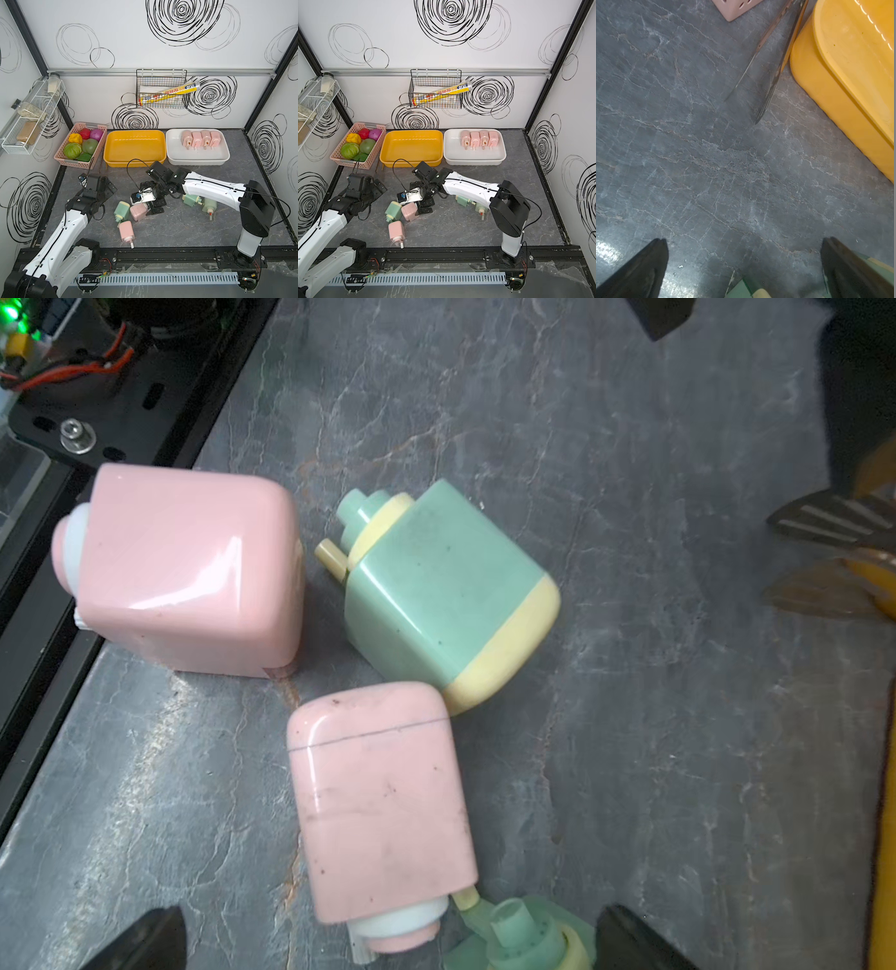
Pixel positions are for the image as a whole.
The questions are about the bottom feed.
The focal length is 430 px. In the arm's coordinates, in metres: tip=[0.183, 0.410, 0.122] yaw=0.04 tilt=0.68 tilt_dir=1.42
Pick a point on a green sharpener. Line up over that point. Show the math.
Green sharpener: pixel (526, 967)
Where the gripper would land: (373, 891)
Error right in the picture ≈ 0.050 m
Error up in the picture ≈ -0.026 m
Picture right, in the arm's axes = (cos(yaw), sin(yaw)) = (cos(0.04), sin(0.04)) = (0.999, 0.040)
Picture up, in the arm's axes = (-sin(yaw), cos(yaw)) = (-0.040, 0.999)
Move = error right × picture right + error up × picture up = 0.050 × (0.999, 0.040) + (-0.026) × (-0.040, 0.999) = (0.051, -0.024) m
New position = tip + move = (0.183, 0.410) + (0.051, -0.024) = (0.234, 0.386) m
Length of the move = √(0.051² + (-0.024)²) = 0.056 m
Lined up already (within 0.02 m)? 0.056 ≥ 0.02, so no
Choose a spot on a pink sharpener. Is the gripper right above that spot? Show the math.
Pink sharpener: pixel (379, 807)
Where the gripper would land: (373, 891)
Error right in the picture ≈ 0.001 m
Error up in the picture ≈ 0.022 m
Picture right, in the arm's axes = (cos(yaw), sin(yaw)) = (cos(0.04), sin(0.04)) = (0.999, 0.040)
Picture up, in the arm's axes = (-sin(yaw), cos(yaw)) = (-0.040, 0.999)
Move = error right × picture right + error up × picture up = 0.001 × (0.999, 0.040) + 0.022 × (-0.040, 0.999) = (0.000, 0.022) m
New position = tip + move = (0.183, 0.410) + (0.000, 0.022) = (0.183, 0.432) m
Length of the move = √(0.000² + 0.022²) = 0.022 m
Lined up (within 0.02 m)? 0.022 ≥ 0.02, so no
